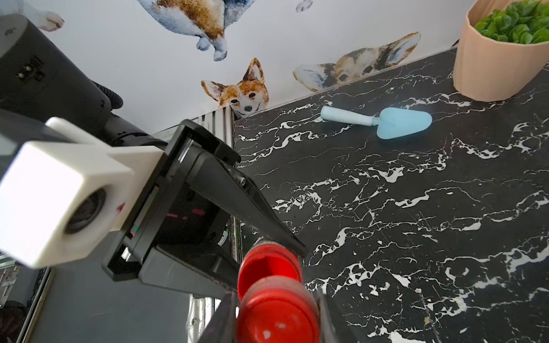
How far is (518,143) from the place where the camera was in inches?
14.85

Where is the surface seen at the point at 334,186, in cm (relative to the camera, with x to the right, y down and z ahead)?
(11.0, 2.6, 43.7)

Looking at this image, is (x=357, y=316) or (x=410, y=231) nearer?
(x=357, y=316)

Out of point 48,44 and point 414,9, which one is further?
point 414,9

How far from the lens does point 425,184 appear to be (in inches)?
15.38

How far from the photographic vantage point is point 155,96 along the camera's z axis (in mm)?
569

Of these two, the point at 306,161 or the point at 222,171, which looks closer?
the point at 222,171

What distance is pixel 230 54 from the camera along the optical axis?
20.04 inches

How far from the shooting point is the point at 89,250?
9.4cm

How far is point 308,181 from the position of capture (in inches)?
18.01

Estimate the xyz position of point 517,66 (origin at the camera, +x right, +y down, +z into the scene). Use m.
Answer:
(0.359, -0.145, 0.344)

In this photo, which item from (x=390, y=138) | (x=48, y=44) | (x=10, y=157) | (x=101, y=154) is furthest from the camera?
(x=390, y=138)

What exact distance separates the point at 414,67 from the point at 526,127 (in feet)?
0.721

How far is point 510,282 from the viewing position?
0.303 meters

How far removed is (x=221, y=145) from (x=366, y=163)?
0.342 metres

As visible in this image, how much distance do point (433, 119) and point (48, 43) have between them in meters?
0.522

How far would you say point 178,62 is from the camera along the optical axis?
0.510m

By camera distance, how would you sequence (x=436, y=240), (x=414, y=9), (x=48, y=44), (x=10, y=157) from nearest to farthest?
(x=10, y=157), (x=48, y=44), (x=436, y=240), (x=414, y=9)

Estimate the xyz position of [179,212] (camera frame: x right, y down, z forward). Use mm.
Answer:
(-57, 23, 146)

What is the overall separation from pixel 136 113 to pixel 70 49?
0.556 feet

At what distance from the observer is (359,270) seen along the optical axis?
0.362 m

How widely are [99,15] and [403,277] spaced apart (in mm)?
637

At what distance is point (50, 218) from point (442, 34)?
0.701 metres
